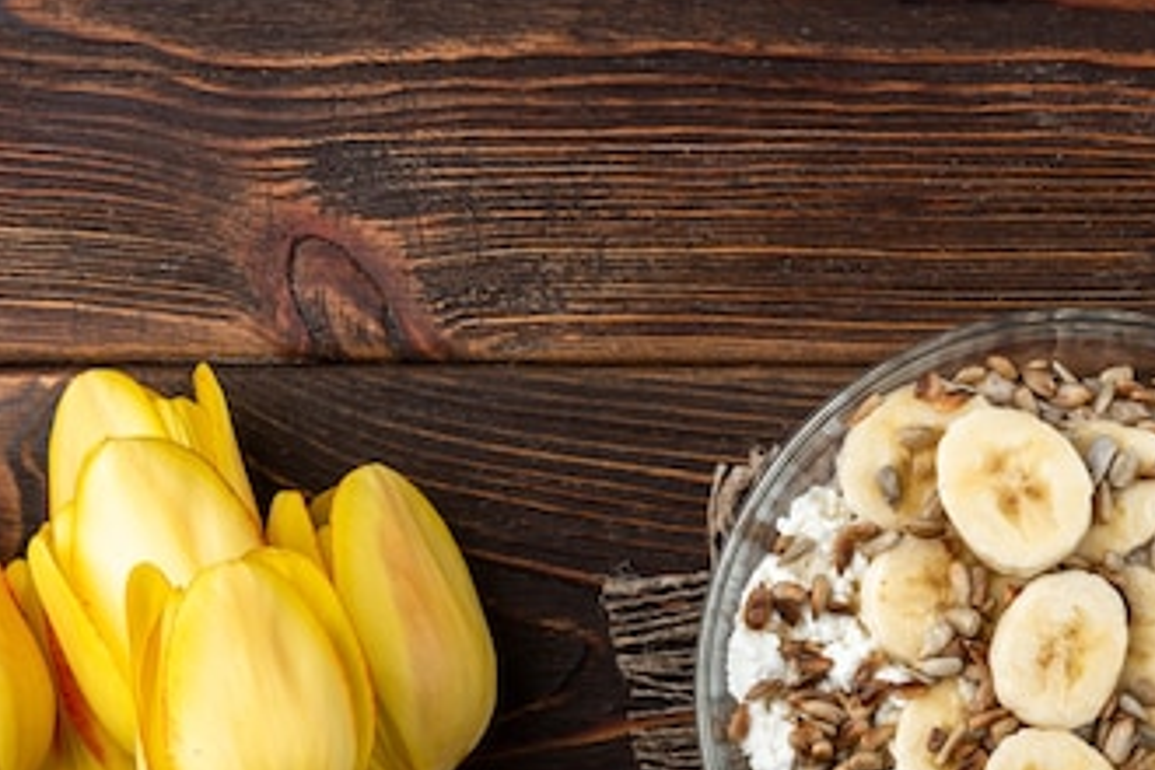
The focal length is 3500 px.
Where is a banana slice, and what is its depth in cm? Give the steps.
Position in the image: (1013, 488)
Endpoints: (964, 411), (1062, 558)
Apparent size = √((1062 - 964)² + (558 - 411)²) = 177 px
Real size ≈ 3.3 cm
Distance from the camera = focal length · real size / apparent size = 3500 · 3.3 / 177 = 65.3 cm
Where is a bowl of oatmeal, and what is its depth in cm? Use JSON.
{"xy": [1076, 691], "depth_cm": 64.6}
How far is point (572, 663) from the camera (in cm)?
71.2
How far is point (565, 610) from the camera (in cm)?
71.2
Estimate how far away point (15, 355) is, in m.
0.713
